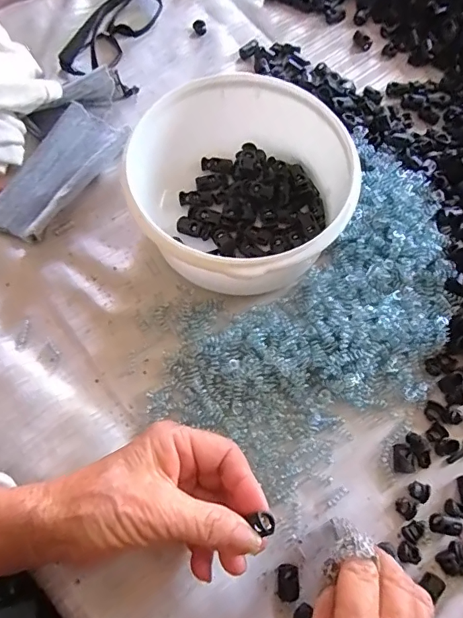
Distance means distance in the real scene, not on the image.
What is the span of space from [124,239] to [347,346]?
0.651 feet

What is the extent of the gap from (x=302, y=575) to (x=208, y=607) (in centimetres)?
6.1

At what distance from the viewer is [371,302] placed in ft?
1.13

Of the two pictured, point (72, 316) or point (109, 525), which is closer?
point (109, 525)

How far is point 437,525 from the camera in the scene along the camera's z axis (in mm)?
297

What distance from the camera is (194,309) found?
0.35 metres

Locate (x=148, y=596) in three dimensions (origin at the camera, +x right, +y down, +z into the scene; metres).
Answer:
(-0.050, 0.176, 0.287)

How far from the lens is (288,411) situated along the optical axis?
12.88 inches

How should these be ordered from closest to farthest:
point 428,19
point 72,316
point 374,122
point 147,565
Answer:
point 147,565 → point 72,316 → point 374,122 → point 428,19

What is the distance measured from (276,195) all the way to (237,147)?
5.6 centimetres

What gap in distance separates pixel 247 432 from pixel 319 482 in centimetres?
5.9

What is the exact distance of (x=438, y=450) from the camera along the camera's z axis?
0.32 m

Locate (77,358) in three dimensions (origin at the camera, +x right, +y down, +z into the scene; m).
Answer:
(-0.113, 0.037, 0.351)

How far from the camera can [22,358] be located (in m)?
0.35

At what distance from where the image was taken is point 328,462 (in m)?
0.32

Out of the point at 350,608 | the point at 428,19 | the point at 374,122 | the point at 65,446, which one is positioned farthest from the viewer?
the point at 428,19

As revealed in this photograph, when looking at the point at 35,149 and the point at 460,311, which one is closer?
the point at 460,311

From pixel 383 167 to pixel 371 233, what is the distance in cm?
6.3

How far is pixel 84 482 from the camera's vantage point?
250mm

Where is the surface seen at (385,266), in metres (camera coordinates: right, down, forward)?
(0.117, -0.032, 0.349)

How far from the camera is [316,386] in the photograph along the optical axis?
1.076 ft

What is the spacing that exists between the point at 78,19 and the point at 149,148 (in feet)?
0.72

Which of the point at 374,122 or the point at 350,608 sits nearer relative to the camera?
the point at 350,608
